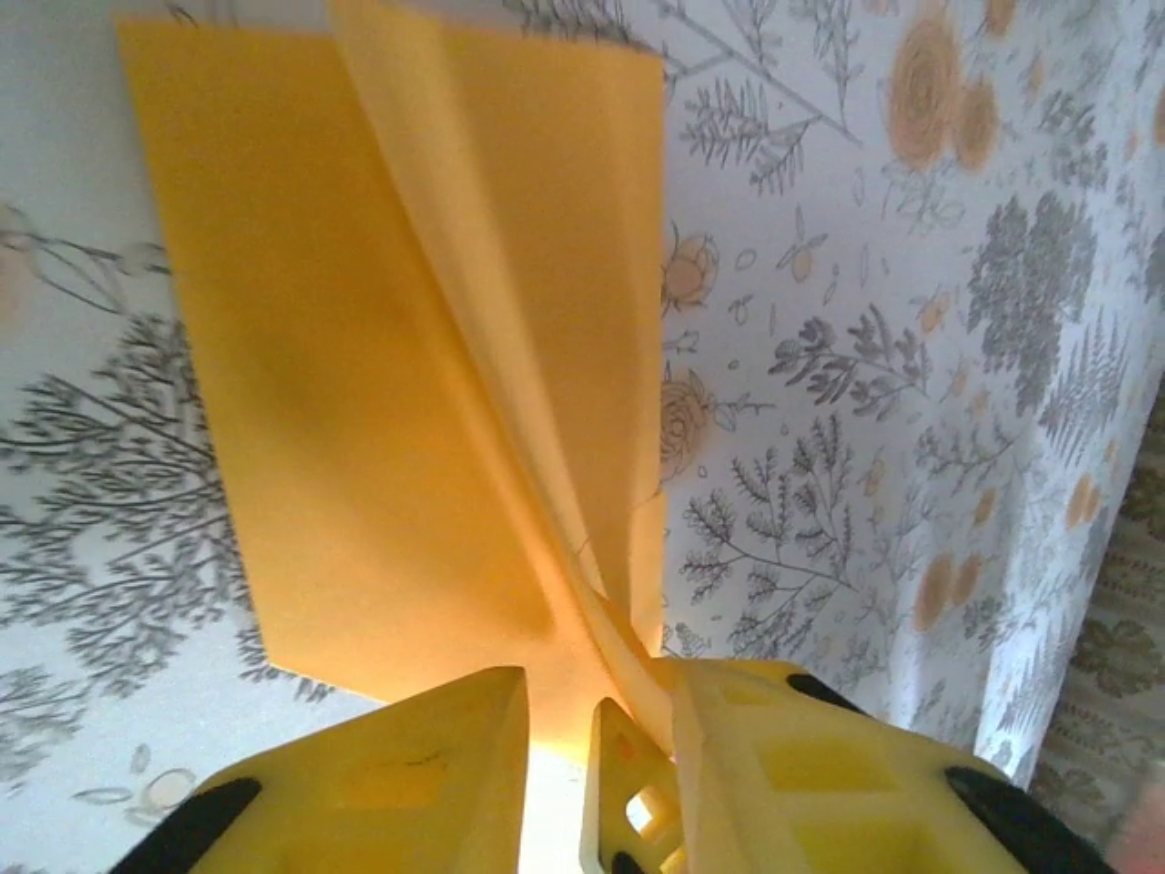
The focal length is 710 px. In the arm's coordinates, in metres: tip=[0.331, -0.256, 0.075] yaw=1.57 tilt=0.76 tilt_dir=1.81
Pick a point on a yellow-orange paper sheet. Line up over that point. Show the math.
Yellow-orange paper sheet: at (366, 363)
Going straight down, the gripper lands at: (398, 560)
Gap right in the picture ~ -0.002 m
Gap up in the picture ~ 0.038 m
Picture right, in the arm's axes = (cos(yaw), sin(yaw)) = (cos(1.57), sin(1.57)) = (0.001, 1.000)
Picture up, in the arm's axes = (-sin(yaw), cos(yaw)) = (-1.000, 0.001)
Move = gap right * picture right + gap up * picture up = -0.002 * (0.001, 1.000) + 0.038 * (-1.000, 0.001) = (-0.038, -0.002) m
New position = tip + move = (0.331, -0.256) + (-0.038, -0.002) = (0.293, -0.258) m
Distance to move = sqrt((-0.038)**2 + (-0.002)**2) = 0.038 m
Lined up before the move (within 0.02 m)? 0.038 >= 0.02, so no
